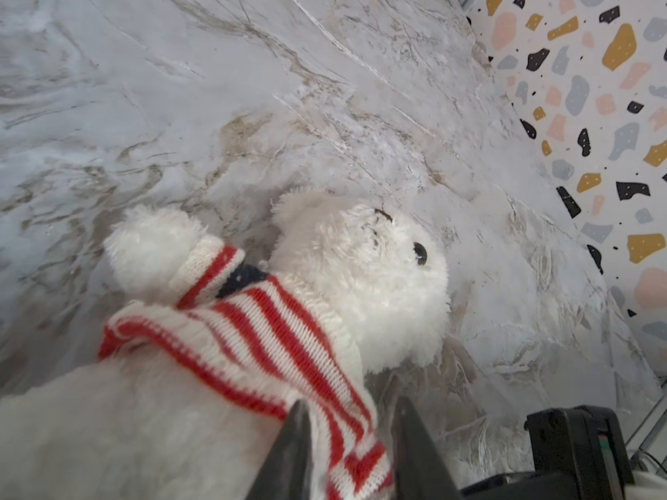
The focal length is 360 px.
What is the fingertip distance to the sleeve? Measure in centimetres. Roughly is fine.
12 cm
